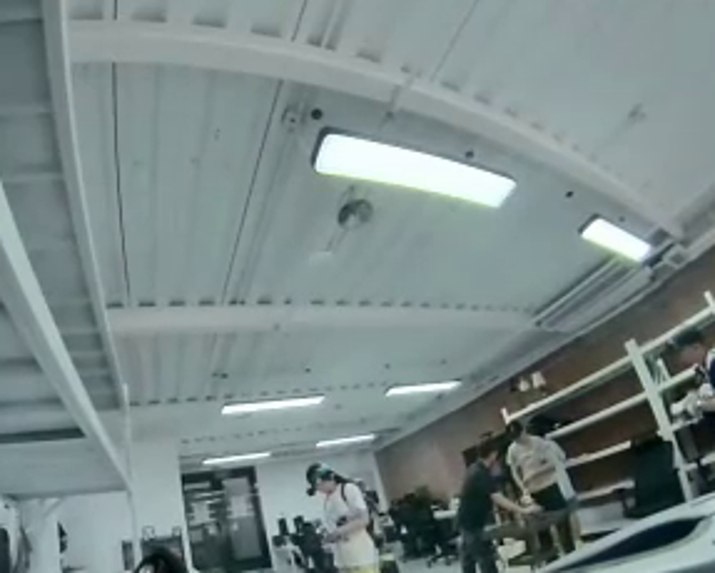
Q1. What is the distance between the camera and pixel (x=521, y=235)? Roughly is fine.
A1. 11 ft

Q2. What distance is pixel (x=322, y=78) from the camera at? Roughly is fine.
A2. 5 ft

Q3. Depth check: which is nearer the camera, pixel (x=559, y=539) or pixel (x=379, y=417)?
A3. pixel (x=559, y=539)

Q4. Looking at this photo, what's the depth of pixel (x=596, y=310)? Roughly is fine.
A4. 15 ft

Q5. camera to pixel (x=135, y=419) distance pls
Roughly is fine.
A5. 12 ft

